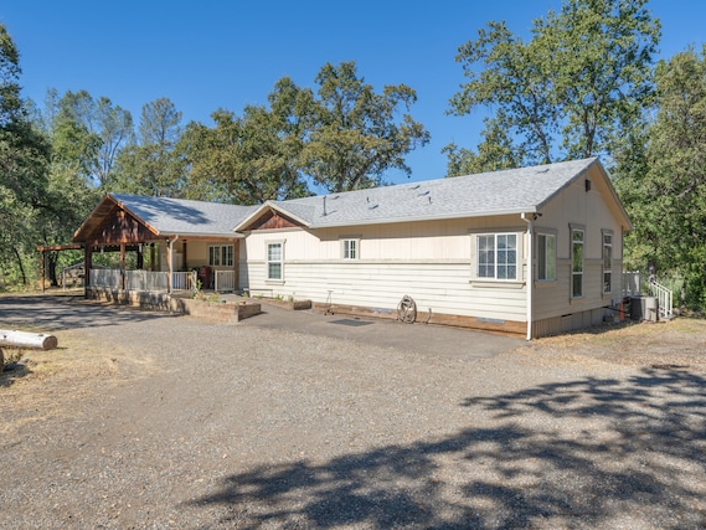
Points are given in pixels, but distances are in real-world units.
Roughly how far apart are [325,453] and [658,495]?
9.44 feet

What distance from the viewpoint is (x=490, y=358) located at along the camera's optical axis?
365 inches

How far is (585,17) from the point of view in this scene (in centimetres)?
2364

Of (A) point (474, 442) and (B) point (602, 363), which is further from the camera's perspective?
(B) point (602, 363)

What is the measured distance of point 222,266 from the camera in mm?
20455

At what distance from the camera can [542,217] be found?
38.2 ft

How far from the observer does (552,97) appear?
83.2 feet

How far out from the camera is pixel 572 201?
13.1 metres

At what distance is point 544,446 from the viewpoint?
4.72m

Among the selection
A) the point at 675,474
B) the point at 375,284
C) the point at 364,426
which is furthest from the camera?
the point at 375,284

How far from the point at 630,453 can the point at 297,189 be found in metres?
30.6

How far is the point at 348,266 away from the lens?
1552 cm

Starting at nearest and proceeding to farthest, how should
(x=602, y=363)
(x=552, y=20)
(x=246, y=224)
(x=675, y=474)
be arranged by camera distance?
(x=675, y=474), (x=602, y=363), (x=246, y=224), (x=552, y=20)

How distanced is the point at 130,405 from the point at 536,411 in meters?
5.36

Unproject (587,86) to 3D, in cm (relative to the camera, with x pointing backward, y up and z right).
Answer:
(-2389, 940, 1232)

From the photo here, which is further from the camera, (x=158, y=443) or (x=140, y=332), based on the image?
(x=140, y=332)

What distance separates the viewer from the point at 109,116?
4532cm

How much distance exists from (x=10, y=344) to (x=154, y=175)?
3432cm

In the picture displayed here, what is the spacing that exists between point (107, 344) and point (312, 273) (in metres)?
7.73

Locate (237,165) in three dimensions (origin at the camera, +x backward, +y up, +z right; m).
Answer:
(-30.01, 6.67, -7.77)

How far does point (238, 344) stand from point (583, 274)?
1032 centimetres

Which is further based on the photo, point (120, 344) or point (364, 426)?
point (120, 344)

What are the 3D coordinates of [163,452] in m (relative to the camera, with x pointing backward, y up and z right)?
(-4.48, -1.88, -1.91)
